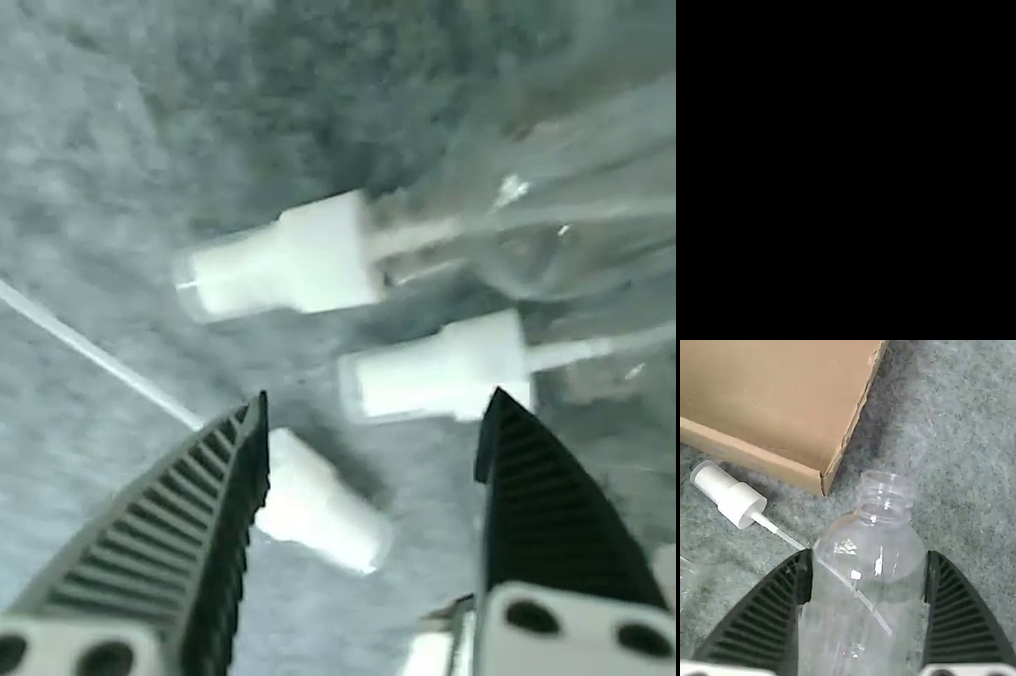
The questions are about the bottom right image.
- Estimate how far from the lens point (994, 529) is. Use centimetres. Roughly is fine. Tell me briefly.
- About 21cm.
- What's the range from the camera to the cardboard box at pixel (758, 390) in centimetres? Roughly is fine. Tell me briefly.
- Somewhere near 23cm.
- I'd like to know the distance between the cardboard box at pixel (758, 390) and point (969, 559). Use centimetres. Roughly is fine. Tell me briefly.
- They're about 17cm apart.
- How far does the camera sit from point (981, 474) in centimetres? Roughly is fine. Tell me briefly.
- It's roughly 22cm from the lens.
